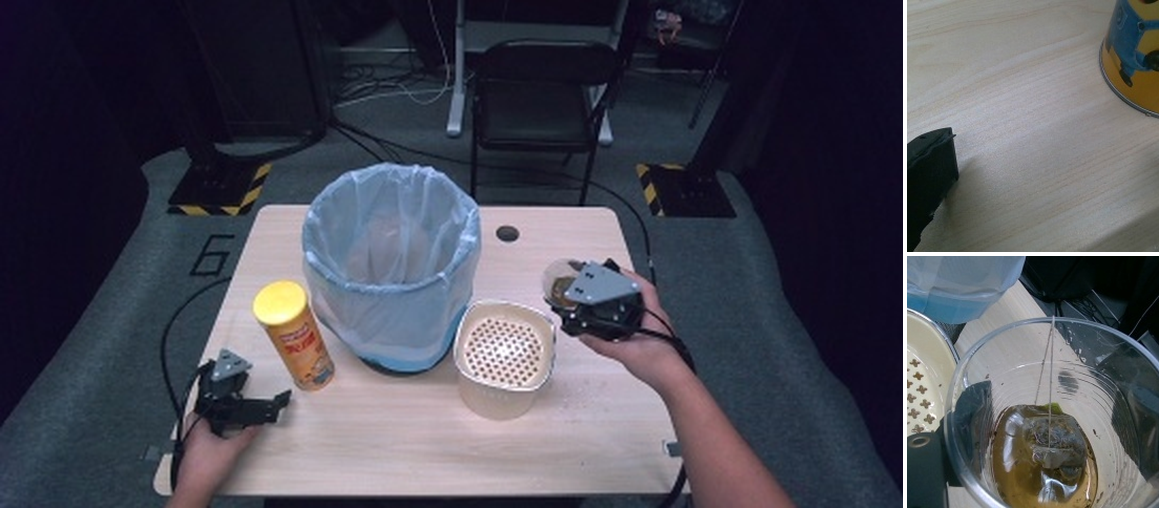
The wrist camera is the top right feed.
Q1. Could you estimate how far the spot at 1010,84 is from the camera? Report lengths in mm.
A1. 125

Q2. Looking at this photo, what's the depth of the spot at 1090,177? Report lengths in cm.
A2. 10.1

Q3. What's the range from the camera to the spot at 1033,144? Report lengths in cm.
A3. 10.9

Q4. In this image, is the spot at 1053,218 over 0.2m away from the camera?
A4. nope

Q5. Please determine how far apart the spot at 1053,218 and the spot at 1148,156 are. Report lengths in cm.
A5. 5.3

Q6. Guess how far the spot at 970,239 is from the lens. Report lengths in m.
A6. 0.093

